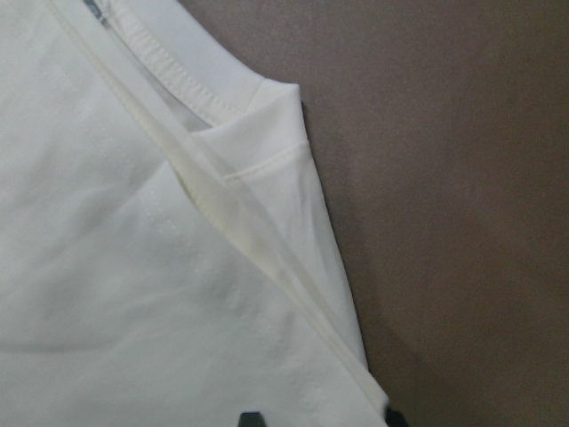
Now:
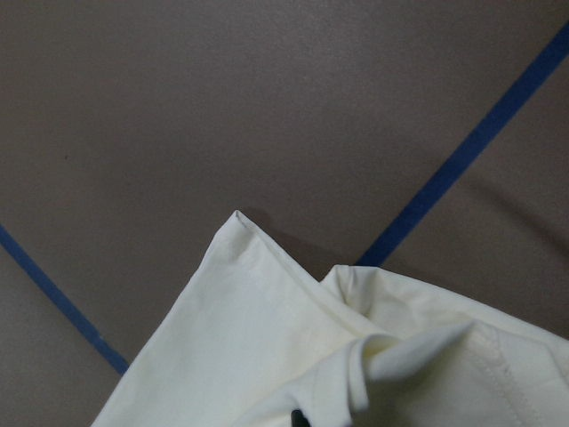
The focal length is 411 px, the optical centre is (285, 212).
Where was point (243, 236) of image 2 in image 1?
out of view
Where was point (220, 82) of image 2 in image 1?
out of view
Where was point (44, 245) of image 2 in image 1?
out of view
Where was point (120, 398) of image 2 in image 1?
out of view
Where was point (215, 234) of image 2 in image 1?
out of view
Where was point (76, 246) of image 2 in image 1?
out of view
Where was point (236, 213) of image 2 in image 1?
out of view
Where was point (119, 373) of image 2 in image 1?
out of view
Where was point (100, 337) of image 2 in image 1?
out of view
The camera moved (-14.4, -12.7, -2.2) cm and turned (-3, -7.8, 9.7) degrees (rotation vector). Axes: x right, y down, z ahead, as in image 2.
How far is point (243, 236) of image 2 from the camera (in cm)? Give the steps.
Match in image 1: out of view, so can't triangulate
Depth: about 22.6 cm
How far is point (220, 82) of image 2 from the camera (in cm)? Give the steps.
Match in image 1: out of view, so can't triangulate
Depth: about 23.5 cm
